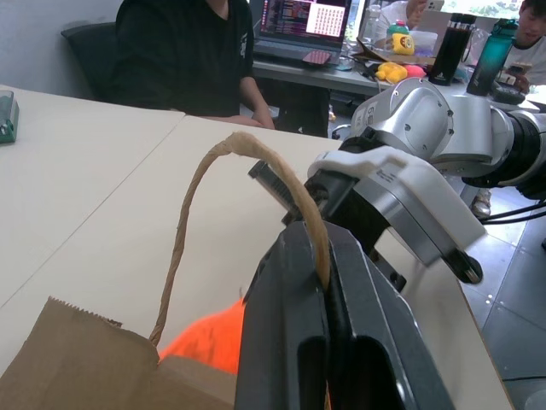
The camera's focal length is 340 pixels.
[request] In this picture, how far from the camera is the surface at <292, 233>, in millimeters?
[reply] Somewhere near 76 millimeters.
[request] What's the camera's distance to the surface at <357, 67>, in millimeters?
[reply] Estimated at 1019 millimeters.
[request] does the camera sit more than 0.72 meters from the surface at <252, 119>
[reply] yes
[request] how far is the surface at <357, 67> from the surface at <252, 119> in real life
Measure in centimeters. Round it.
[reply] ~38 centimeters
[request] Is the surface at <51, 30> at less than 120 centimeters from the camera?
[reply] yes
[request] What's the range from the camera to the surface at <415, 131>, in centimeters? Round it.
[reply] Its depth is about 21 centimeters.
